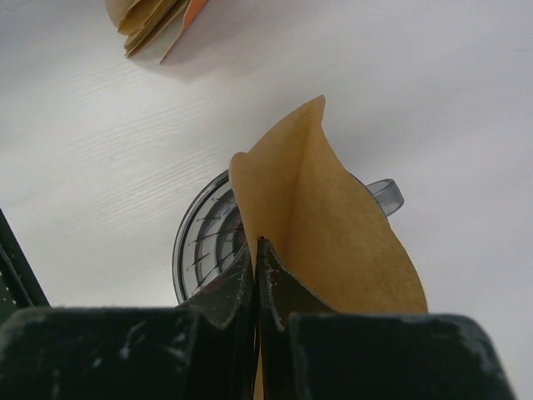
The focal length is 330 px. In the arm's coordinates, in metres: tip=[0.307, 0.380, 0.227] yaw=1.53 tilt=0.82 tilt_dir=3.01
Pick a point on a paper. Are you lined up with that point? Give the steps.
Paper: at (141, 20)
Going straight down, the gripper lands at: (240, 210)
Error right in the picture ≈ -0.092 m
Error up in the picture ≈ 0.174 m
Picture right, in the arm's axes = (cos(yaw), sin(yaw)) = (cos(1.53), sin(1.53)) = (0.041, 0.999)
Picture up, in the arm's axes = (-sin(yaw), cos(yaw)) = (-0.999, 0.041)
Move = error right · picture right + error up · picture up = -0.092 · (0.041, 0.999) + 0.174 · (-0.999, 0.041) = (-0.178, -0.085) m
Goal = tip + move = (0.307, 0.380) + (-0.178, -0.085) = (0.129, 0.295) m
Length of the move = √((-0.178)² + (-0.085)²) = 0.197 m
Lined up (within 0.02 m)? 0.197 ≥ 0.02, so no
